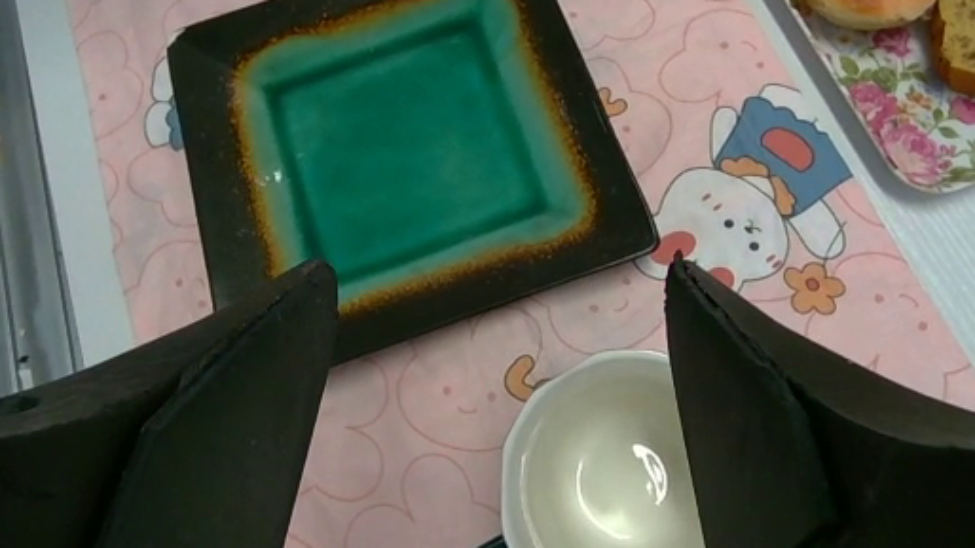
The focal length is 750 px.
Prompt: Is the target, the mug at column 600, row 535, left or right of where the fingers are?
Response: Confirmed: right.

